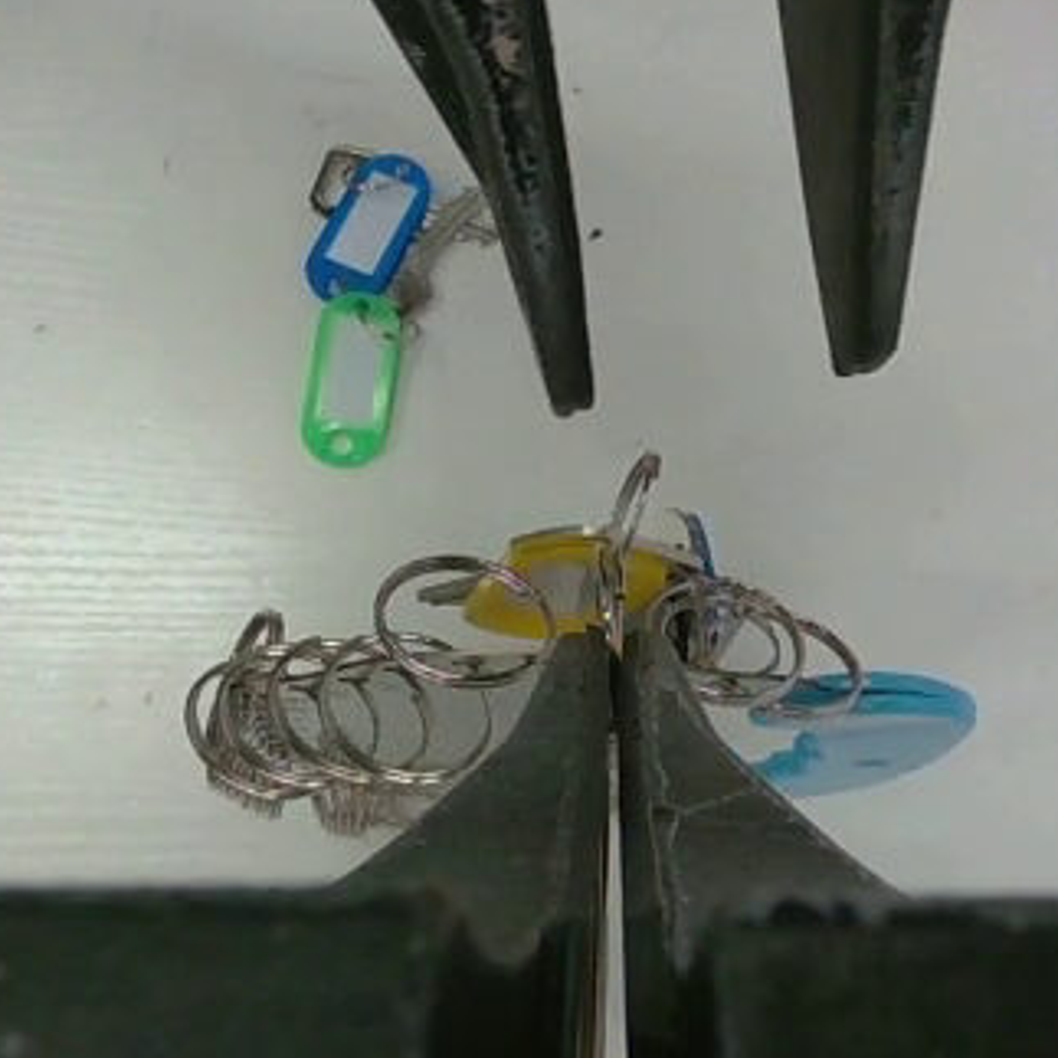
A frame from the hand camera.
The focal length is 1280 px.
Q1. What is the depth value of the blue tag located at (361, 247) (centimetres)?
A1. ~34.5 cm

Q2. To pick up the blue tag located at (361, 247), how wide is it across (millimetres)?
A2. ~22 mm

